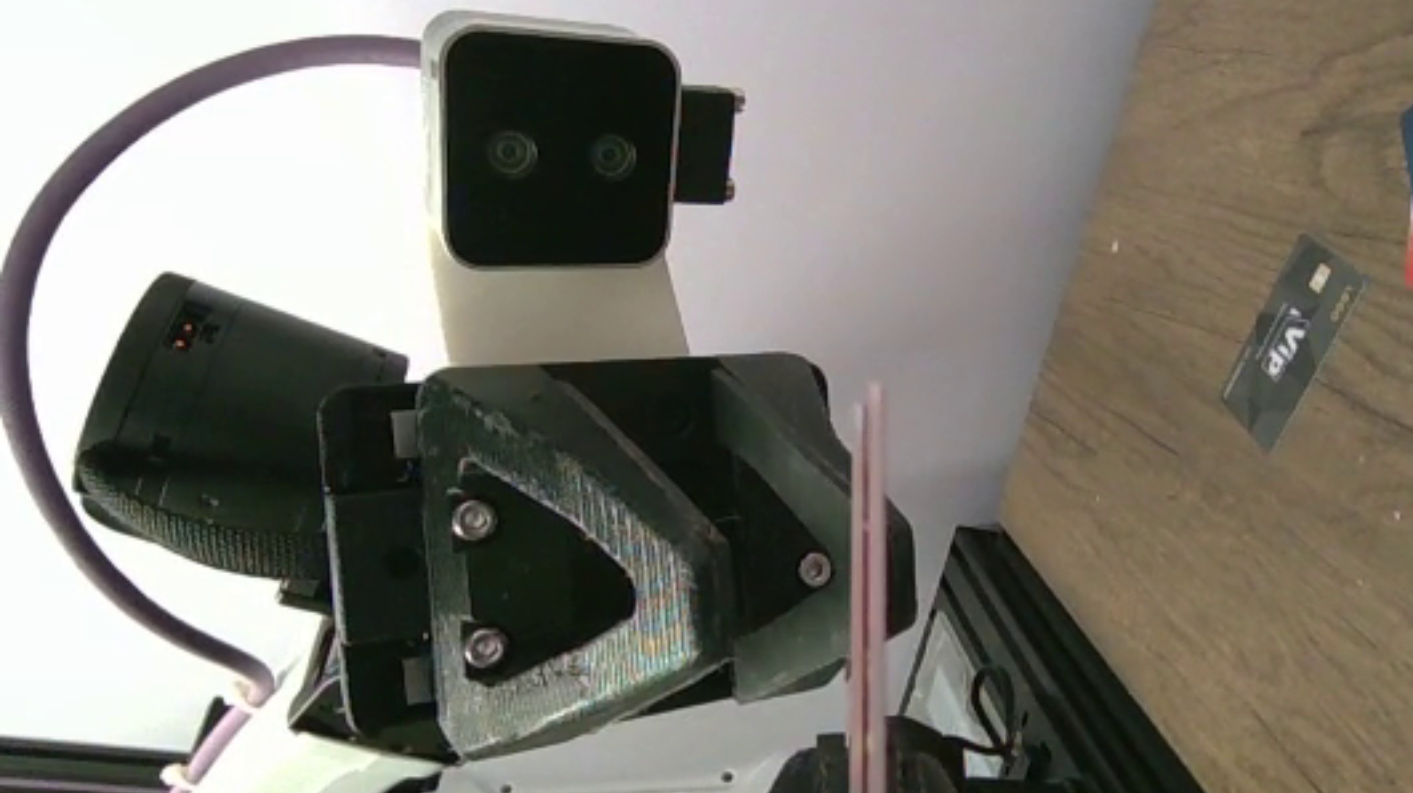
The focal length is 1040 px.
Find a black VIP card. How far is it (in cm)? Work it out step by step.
Position in the image: (1315, 294)
Edge pixels: (1243, 421), (1336, 254)
Apparent size = √((1336 − 1243)² + (421 − 254)²) = 191 px
Actual size ≈ 8.4 cm
Depth = focal length × actual size ÷ apparent size = 1040 × 8.4 ÷ 191 = 45.7 cm
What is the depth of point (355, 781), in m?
0.396
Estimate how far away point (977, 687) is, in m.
0.711
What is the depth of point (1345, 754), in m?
0.383
